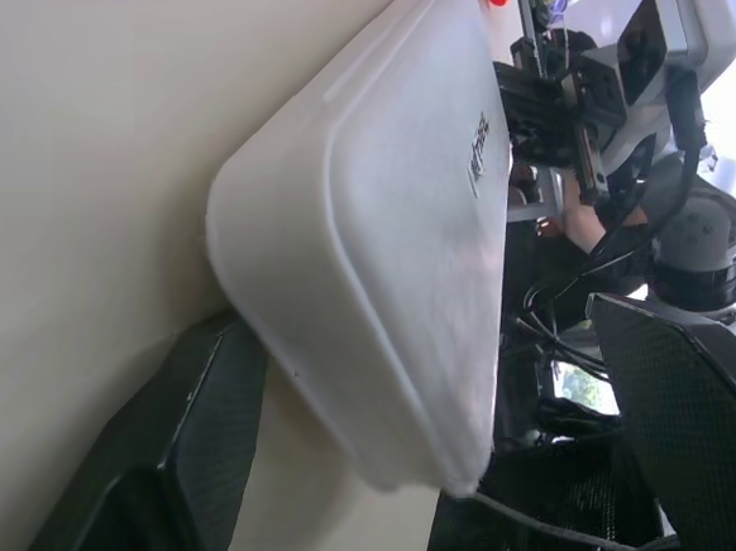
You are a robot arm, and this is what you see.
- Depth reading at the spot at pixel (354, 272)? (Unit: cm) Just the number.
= 6.7
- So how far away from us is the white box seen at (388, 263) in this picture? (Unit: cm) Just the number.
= 7.2
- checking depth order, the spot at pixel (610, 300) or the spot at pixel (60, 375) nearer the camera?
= spot at pixel (60, 375)
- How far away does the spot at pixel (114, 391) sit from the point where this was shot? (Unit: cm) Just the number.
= 7.6
